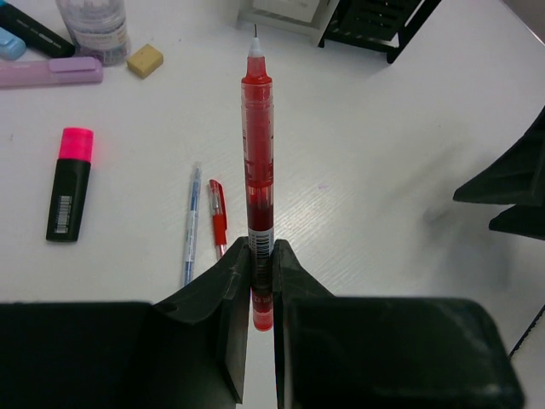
The object referred to as the black-bodied highlighter at (67, 183) is roughly 10.5 centimeters long.
The distance of the lilac highlighter at (52, 72) from the black-bodied highlighter at (67, 183) is about 12.0 centimeters.
The short red pen at (218, 217) appears at a camera distance of 31.5 centimeters.
Of the red-ink pen at (257, 153) and the black-bodied highlighter at (67, 183), the one sitting further away is the black-bodied highlighter.
